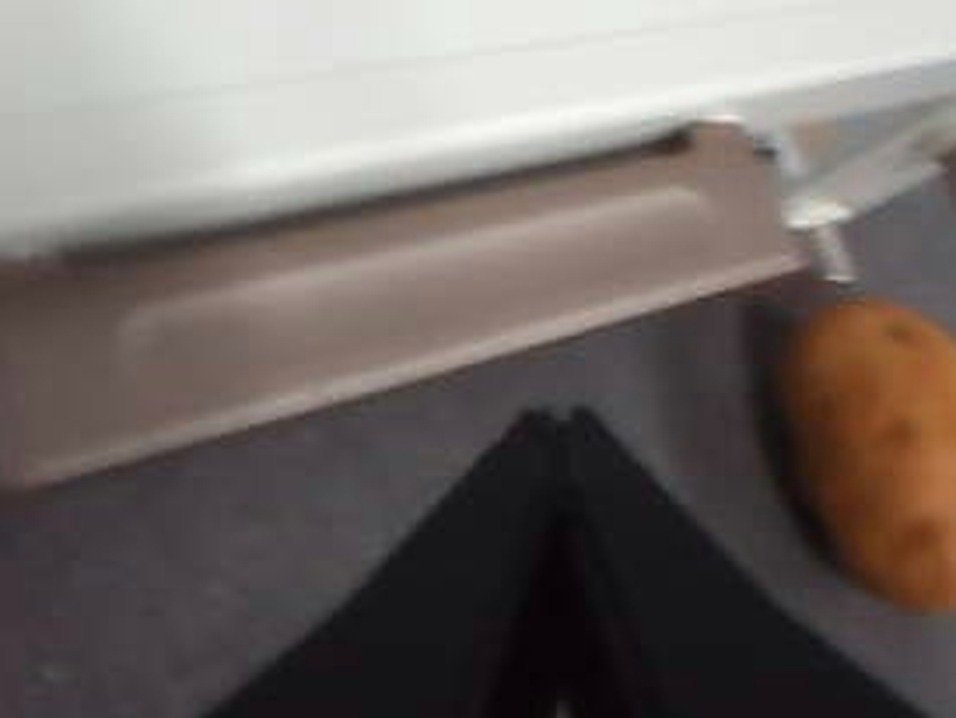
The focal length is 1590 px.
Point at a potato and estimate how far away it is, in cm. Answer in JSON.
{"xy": [908, 453], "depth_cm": 45.0}
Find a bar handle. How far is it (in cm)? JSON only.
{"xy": [355, 302], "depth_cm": 21.0}
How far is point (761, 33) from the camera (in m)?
0.26
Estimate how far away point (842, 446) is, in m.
0.46
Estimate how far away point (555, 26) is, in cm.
23.3
